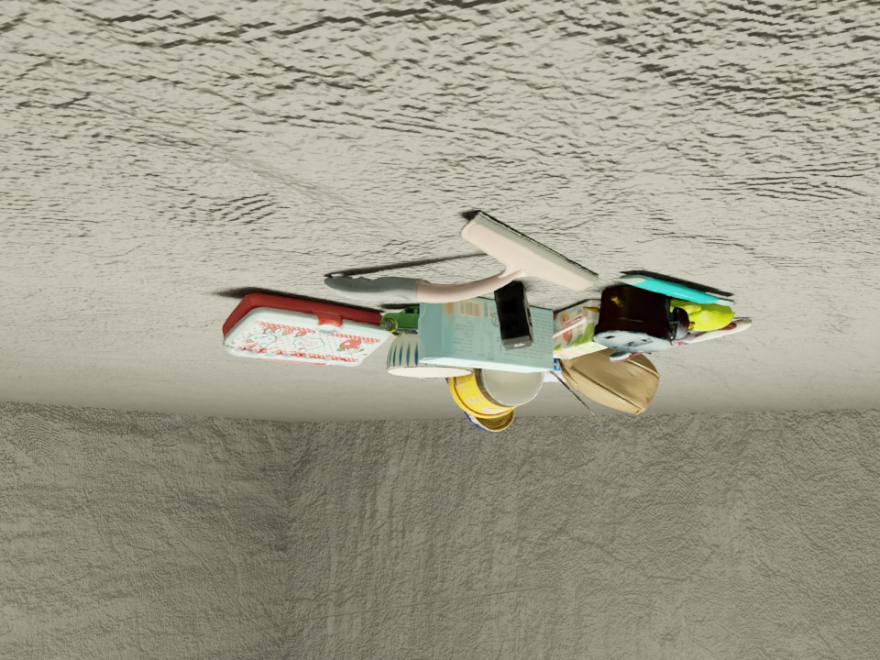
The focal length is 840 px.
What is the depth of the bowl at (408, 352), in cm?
112.9
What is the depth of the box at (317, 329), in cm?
98.4
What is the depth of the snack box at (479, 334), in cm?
97.9
